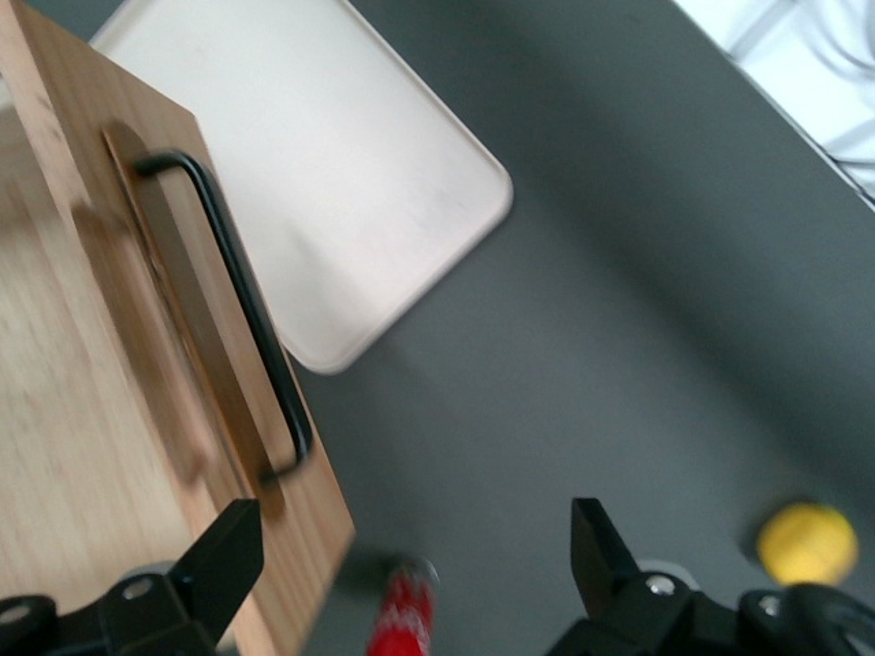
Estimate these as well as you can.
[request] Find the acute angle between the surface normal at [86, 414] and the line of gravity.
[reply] 4 degrees
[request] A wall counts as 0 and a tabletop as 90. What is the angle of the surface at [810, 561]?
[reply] 81 degrees
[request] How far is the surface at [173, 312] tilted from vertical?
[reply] 7 degrees
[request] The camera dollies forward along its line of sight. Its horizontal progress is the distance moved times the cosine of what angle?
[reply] 82 degrees
